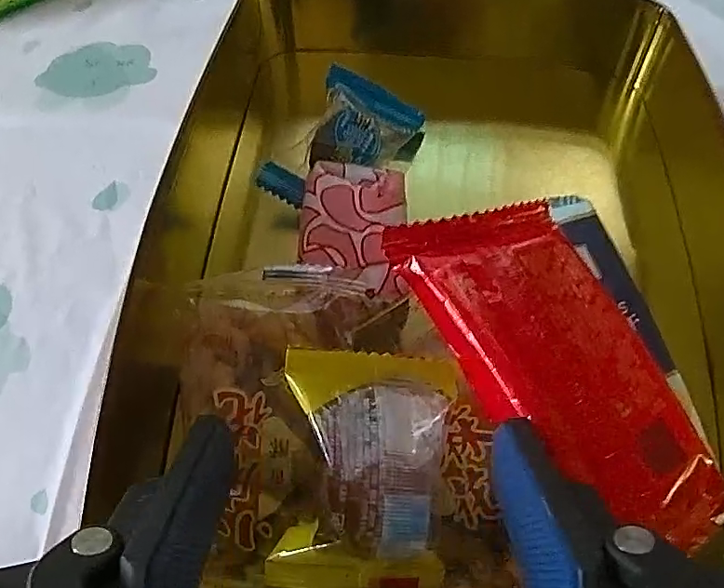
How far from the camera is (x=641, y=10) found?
19.8 cm

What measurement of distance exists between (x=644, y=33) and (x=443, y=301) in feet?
0.54

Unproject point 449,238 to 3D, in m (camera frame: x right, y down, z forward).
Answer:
(0.023, -0.015, 0.151)

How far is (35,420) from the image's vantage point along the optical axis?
16.9 cm

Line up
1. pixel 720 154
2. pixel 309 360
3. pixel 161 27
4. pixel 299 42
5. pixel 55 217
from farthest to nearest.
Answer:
pixel 161 27 → pixel 299 42 → pixel 55 217 → pixel 720 154 → pixel 309 360

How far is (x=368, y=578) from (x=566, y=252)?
0.338 feet

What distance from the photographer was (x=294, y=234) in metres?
0.20

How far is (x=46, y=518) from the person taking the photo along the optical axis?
0.15 meters

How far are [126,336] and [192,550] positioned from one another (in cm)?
6.3

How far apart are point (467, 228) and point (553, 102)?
115mm

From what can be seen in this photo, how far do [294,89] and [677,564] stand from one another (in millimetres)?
223

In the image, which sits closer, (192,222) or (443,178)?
(192,222)

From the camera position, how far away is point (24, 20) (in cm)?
28.4

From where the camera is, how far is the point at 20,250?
0.20 m

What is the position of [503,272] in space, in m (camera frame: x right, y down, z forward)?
(0.037, -0.006, 0.147)

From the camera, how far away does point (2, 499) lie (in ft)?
0.51

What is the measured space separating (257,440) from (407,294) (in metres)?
0.06

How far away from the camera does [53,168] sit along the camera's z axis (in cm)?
22.1

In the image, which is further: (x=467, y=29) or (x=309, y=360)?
(x=467, y=29)

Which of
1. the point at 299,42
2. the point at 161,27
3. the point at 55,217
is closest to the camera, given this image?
the point at 55,217

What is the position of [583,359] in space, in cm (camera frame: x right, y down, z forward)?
(5.6, 1.7, 13.7)

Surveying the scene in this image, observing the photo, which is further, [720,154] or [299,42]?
[299,42]

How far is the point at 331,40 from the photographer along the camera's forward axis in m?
0.23
